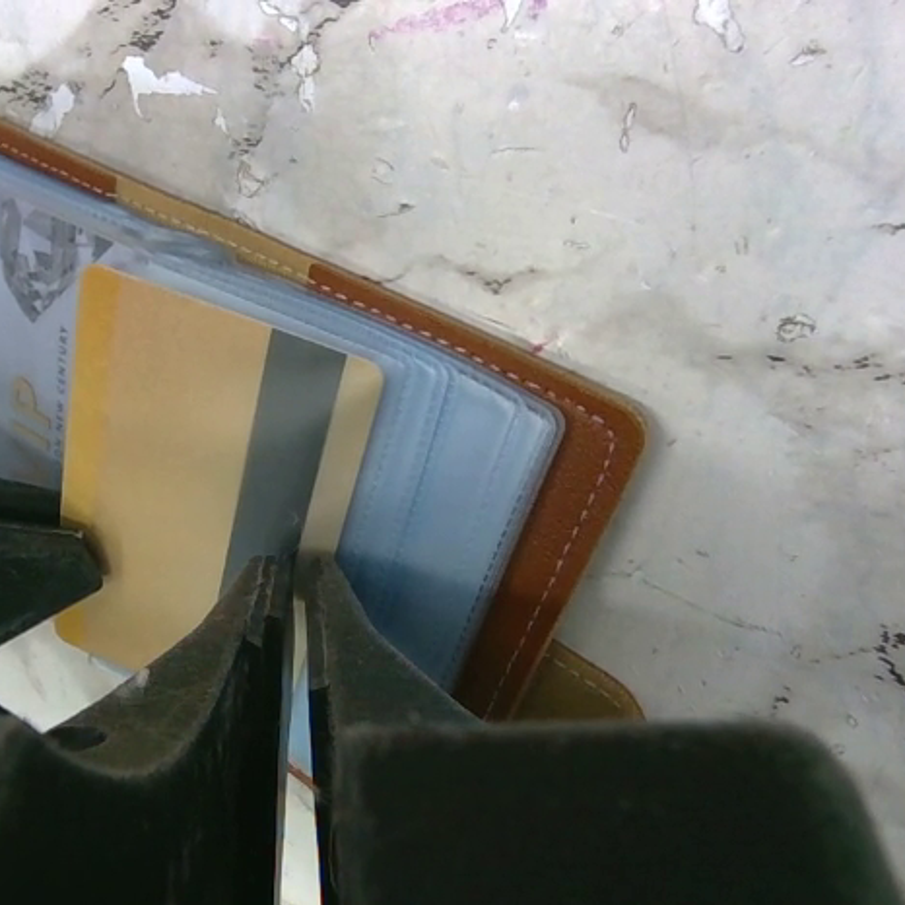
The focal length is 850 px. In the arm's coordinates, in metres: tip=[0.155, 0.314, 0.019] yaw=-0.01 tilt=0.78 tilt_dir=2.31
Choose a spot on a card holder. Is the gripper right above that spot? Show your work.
Card holder: pixel (568, 416)
Going straight down, the gripper lands at: (328, 560)
Gap right in the picture ≈ 0.044 m
Gap up in the picture ≈ 0.034 m
Picture right, in the arm's axes = (cos(yaw), sin(yaw)) = (cos(-0.01), sin(-0.01)) = (1.000, -0.010)
Picture up, in the arm's axes = (-sin(yaw), cos(yaw)) = (0.010, 1.000)
Move = gap right * picture right + gap up * picture up = 0.044 * (1.000, -0.010) + 0.034 * (0.010, 1.000) = (0.044, 0.034) m
Goal = tip + move = (0.155, 0.314) + (0.044, 0.034) = (0.199, 0.348) m
Length of the move = sqrt(0.044^2 + 0.034^2) = 0.056 m
Lined up (within 0.02 m)? 0.056 >= 0.02, so no
